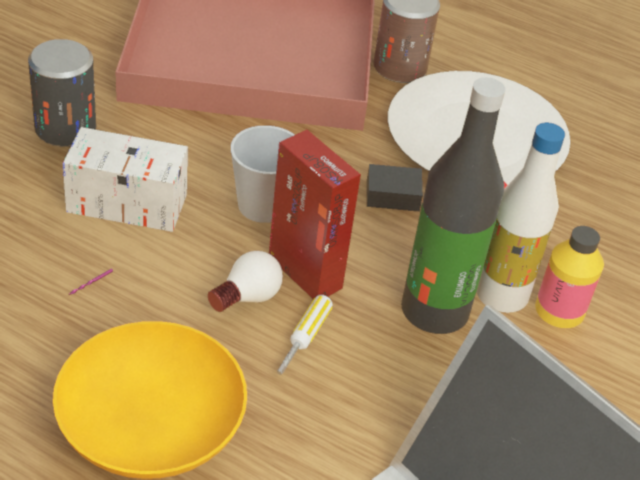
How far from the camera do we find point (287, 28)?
1.640 m

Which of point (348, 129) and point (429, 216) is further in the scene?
point (348, 129)

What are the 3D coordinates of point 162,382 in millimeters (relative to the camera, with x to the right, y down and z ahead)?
(-157, 142, 1177)

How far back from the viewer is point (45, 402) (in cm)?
115.2

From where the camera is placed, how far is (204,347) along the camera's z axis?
1.175 m

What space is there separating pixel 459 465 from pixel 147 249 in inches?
17.42

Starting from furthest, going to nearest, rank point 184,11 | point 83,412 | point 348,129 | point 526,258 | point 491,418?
point 184,11, point 348,129, point 526,258, point 83,412, point 491,418

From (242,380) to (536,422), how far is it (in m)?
0.285

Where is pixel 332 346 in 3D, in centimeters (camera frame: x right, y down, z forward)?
(1.3, 11.2, 123.8)

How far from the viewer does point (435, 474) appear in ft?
3.585

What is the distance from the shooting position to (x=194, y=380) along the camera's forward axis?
1175 mm

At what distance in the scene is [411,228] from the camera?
4.524 ft

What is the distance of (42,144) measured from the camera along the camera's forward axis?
142.2 cm

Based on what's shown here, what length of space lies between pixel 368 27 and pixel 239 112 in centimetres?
27.6

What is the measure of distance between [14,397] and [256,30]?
2.243 feet

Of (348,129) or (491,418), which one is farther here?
(348,129)

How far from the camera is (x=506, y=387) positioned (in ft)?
3.426

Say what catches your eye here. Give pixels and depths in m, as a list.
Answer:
- can (405, 39): 1.527 m
- screwdriver (307, 327): 1.227 m
